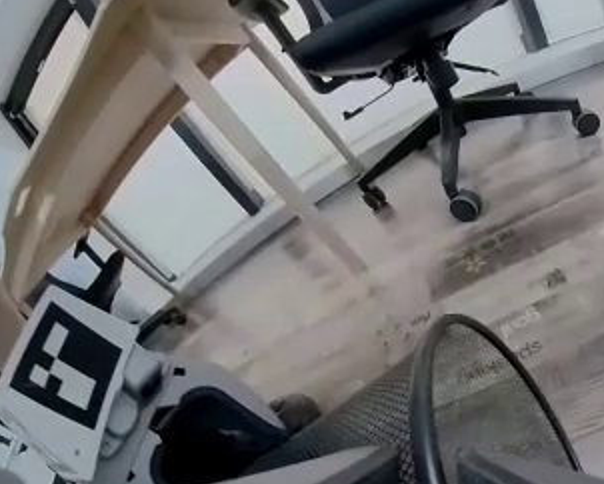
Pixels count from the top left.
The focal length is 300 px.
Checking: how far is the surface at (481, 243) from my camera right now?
Its depth is about 0.499m.
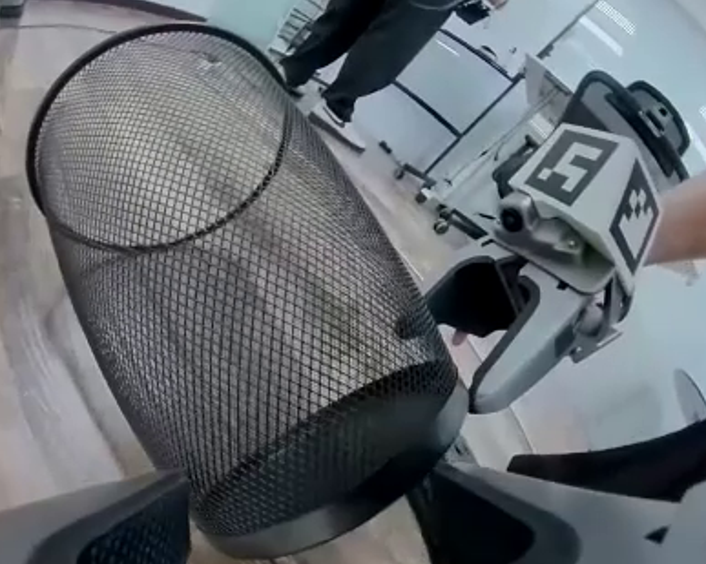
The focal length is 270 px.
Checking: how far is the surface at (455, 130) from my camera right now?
Its depth is about 1.521m.
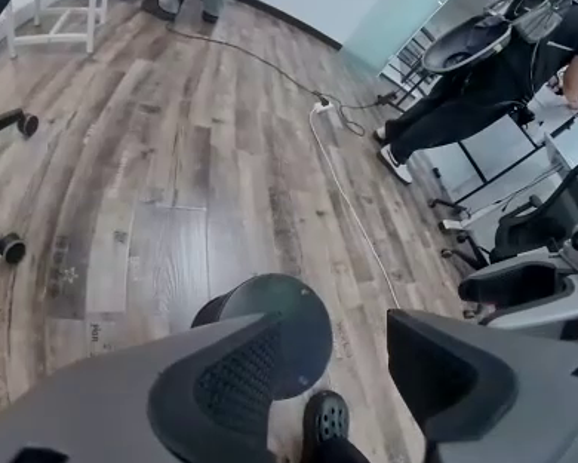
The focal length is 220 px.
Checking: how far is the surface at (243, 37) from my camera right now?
Its depth is about 1.285m.
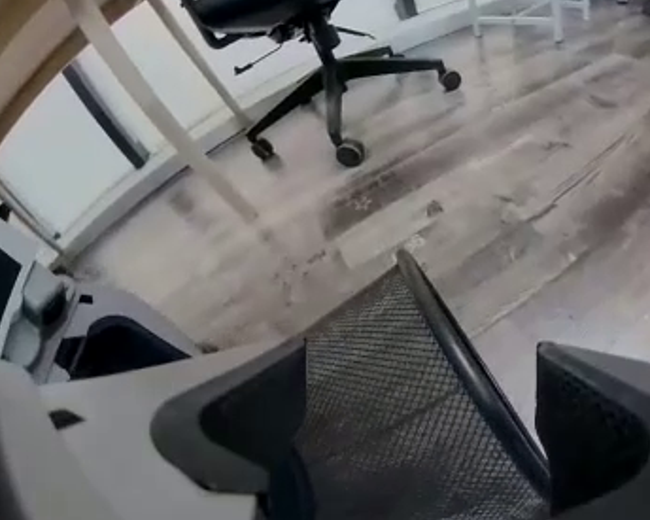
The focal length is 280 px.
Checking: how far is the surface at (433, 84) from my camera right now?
Its depth is about 0.743m.
